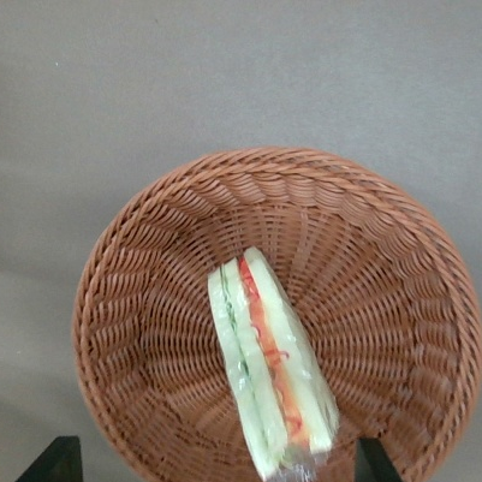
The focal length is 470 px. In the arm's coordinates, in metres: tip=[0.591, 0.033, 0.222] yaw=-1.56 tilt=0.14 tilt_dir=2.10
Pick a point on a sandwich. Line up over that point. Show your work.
Sandwich: pixel (269, 368)
Spot straight below the gripper: (263, 324)
Error right in the picture: about 0.006 m
Error up in the picture: about -0.023 m
Picture right, in the arm's axes = (cos(yaw), sin(yaw)) = (cos(-1.56), sin(-1.56)) = (0.011, -1.000)
Picture up, in the arm's axes = (-sin(yaw), cos(yaw)) = (1.000, 0.011)
Move = error right * picture right + error up * picture up = 0.006 * (0.011, -1.000) + (-0.023) * (1.000, 0.011) = (-0.023, -0.006) m
Target = tip + move = (0.591, 0.033) + (-0.023, -0.006) = (0.568, 0.027) m
Distance to move = sqrt((-0.023)^2 + (-0.006)^2) = 0.024 m
Lined up before the move (within 0.02 m)? 0.024 >= 0.02, so no
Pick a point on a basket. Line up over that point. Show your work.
Basket: pixel (398, 301)
Spot straight below the gripper: (263, 324)
Error right in the picture: about 0.096 m
Error up in the picture: about 0.001 m
Picture right, in the arm's axes = (cos(yaw), sin(yaw)) = (cos(-1.56), sin(-1.56)) = (0.011, -1.000)
Picture up, in the arm's axes = (-sin(yaw), cos(yaw)) = (1.000, 0.011)
Move = error right * picture right + error up * picture up = 0.096 * (0.011, -1.000) + 0.001 * (1.000, 0.011) = (0.002, -0.096) m
Target = tip + move = (0.591, 0.033) + (0.002, -0.096) = (0.593, -0.063) m
Distance to move = sqrt(0.002^2 + (-0.096)^2) = 0.096 m
Lined up before the move (within 0.02 m)? 0.096 >= 0.02, so no
